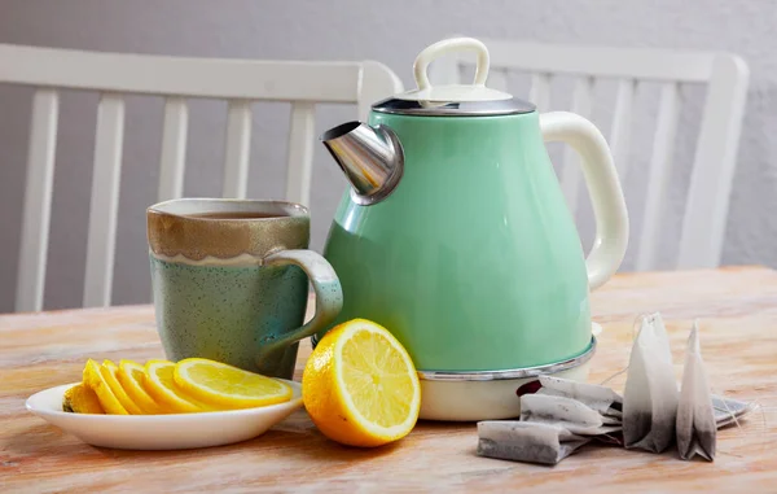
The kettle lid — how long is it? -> 9.9 cm
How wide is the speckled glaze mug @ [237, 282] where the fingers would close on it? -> 11.7 cm
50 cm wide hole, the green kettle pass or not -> yes
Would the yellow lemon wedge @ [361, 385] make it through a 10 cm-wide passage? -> yes
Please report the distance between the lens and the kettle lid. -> 100.8 cm
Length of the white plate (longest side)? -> 15.5 cm
